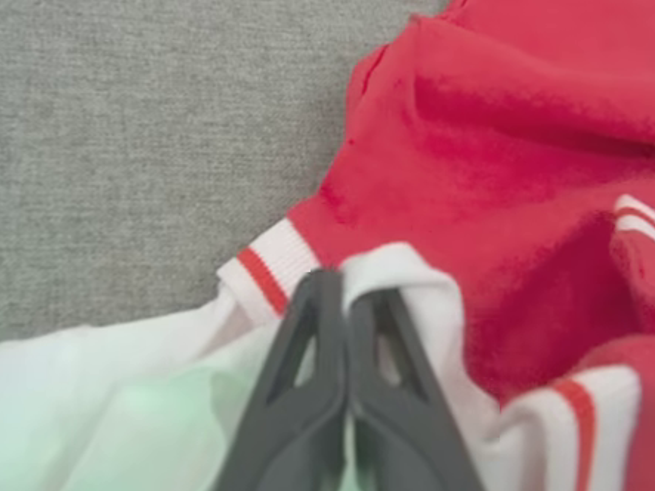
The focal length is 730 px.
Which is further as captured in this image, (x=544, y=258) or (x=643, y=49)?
(x=643, y=49)

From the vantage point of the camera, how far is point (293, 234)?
15.4 centimetres

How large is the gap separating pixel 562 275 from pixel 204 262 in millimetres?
75

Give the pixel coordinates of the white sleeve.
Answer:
(77, 457)

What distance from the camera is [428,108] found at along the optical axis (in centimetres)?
17.2

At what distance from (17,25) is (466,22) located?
116 mm

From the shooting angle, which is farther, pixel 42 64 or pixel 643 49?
pixel 643 49

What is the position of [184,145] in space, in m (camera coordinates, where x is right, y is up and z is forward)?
(-0.033, 0.023, 0.167)

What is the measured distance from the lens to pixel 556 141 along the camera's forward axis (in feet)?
0.60

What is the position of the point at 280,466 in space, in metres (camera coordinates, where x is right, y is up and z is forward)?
(-0.004, -0.020, 0.069)

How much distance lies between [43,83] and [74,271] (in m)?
0.05

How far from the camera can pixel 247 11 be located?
0.19 meters

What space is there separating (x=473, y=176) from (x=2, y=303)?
106mm

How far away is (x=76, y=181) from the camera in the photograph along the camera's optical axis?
6.17 inches

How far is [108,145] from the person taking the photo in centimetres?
16.2

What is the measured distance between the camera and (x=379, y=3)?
0.20 m

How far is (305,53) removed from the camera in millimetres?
185
